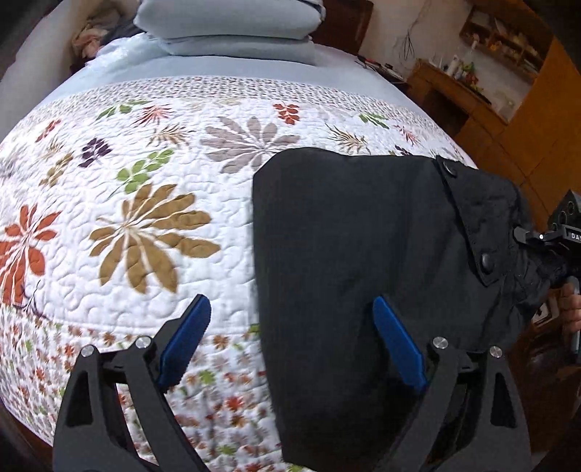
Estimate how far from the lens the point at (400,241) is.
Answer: The camera depth at the point at (400,241) is 14.4 centimetres.
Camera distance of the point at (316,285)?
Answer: Looking through the camera, the point at (316,285) is about 14.0 centimetres away.
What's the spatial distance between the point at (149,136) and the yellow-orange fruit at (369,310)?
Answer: I can't answer that: there isn't a yellow-orange fruit in the photo.
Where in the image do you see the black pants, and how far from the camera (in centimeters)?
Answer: (345,236), 14.9 centimetres
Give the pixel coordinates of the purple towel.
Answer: I can't tell, because I don't see any purple towel.
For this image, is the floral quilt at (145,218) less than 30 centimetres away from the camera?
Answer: Yes
